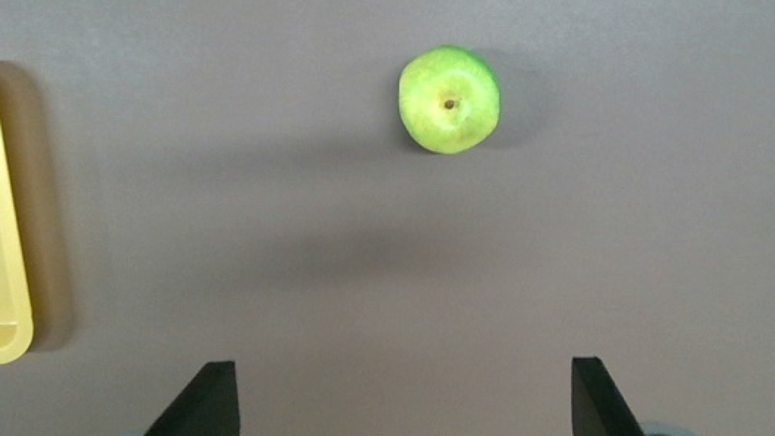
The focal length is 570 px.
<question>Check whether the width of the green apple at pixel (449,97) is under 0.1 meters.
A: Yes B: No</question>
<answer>A</answer>
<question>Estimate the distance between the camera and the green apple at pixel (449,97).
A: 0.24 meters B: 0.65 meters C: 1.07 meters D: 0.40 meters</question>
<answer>D</answer>
